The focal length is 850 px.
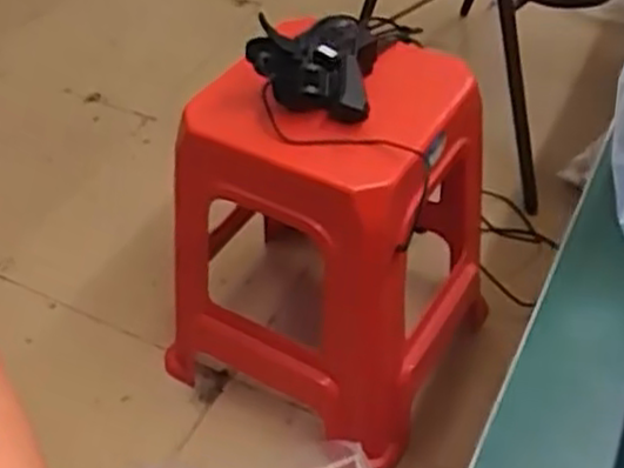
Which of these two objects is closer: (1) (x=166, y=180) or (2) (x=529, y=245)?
(2) (x=529, y=245)

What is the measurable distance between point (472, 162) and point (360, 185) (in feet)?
0.823

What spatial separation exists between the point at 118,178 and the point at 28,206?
0.240 meters

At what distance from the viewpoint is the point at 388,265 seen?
39.23 inches

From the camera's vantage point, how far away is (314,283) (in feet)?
4.896

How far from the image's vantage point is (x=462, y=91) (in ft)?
3.508

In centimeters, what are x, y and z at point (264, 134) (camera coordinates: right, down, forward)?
(-5.6, -11.7, 100.0)

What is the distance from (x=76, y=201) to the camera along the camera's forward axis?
1861 millimetres

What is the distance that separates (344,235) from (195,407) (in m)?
0.458

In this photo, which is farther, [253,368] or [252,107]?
[253,368]

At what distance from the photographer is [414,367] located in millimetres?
1124

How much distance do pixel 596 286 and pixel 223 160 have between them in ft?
1.949

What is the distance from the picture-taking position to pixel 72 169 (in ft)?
6.086

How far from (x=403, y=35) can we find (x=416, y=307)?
46.2 cm

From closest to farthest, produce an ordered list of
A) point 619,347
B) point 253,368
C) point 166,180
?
point 619,347 < point 253,368 < point 166,180

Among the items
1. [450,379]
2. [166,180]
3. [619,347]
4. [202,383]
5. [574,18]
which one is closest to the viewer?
[619,347]

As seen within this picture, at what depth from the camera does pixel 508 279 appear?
151.7 cm

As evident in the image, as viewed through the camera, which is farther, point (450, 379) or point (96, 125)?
point (96, 125)

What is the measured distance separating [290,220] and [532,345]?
0.545 meters

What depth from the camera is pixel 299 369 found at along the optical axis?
113.6cm

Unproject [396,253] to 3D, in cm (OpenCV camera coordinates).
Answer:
(9.6, 2.2, 98.1)

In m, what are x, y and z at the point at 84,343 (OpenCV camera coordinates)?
(-0.374, 0.181, 1.365)

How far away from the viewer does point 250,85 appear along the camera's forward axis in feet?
3.343
